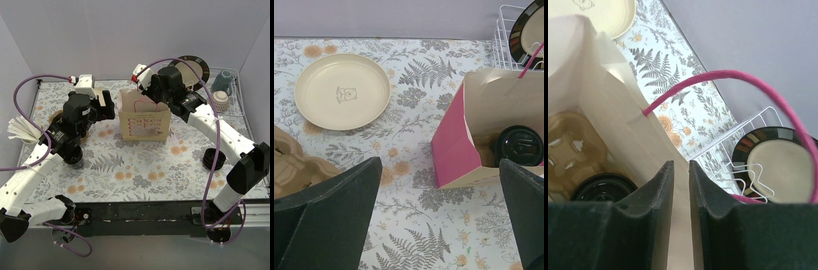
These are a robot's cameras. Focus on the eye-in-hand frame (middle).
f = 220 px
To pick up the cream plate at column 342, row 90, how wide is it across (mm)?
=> Something like 196 mm.
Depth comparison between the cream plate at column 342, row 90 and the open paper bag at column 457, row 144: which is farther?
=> It would be the cream plate.
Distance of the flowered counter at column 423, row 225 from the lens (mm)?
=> Somewhere near 426 mm.
